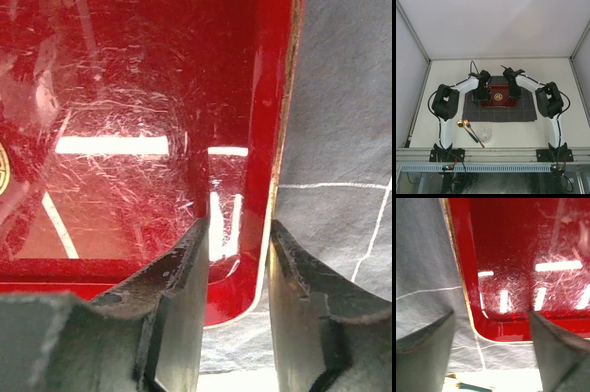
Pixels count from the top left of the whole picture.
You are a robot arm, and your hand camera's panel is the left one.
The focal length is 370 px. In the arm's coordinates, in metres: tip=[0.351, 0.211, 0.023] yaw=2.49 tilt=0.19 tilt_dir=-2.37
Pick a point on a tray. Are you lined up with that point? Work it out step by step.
Tray: pixel (106, 98)
Spot straight below the gripper: (236, 218)
Gap right in the image ≈ -0.041 m
Gap up in the image ≈ 0.054 m
Image right, in the arm's axes = (cos(yaw), sin(yaw)) = (cos(2.49), sin(2.49)) = (-0.795, 0.606)
Image up, in the arm's axes = (-sin(yaw), cos(yaw)) = (-0.606, -0.795)
Move = gap right · image right + gap up · image up = -0.041 · (-0.795, 0.606) + 0.054 · (-0.606, -0.795) = (0.000, -0.068) m
Goal = tip + move = (0.351, 0.211) + (0.000, -0.068) = (0.351, 0.143) m
Distance to move = √(0.000² + (-0.068)²) = 0.068 m
Lined up (within 0.02 m)? 0.068 ≥ 0.02, so no
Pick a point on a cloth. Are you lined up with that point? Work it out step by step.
Cloth: pixel (390, 98)
Spot straight below the gripper: (236, 218)
Gap right in the image ≈ 0.052 m
Gap up in the image ≈ 0.051 m
Image right, in the arm's axes = (cos(yaw), sin(yaw)) = (cos(2.49), sin(2.49)) = (-0.795, 0.606)
Image up, in the arm's axes = (-sin(yaw), cos(yaw)) = (-0.606, -0.795)
Move = gap right · image right + gap up · image up = 0.052 · (-0.795, 0.606) + 0.051 · (-0.606, -0.795) = (-0.072, -0.009) m
Goal = tip + move = (0.351, 0.211) + (-0.072, -0.009) = (0.279, 0.202) m
Distance to move = √((-0.072)² + (-0.009)²) = 0.073 m
Lined up (within 0.02 m)? 0.073 ≥ 0.02, so no
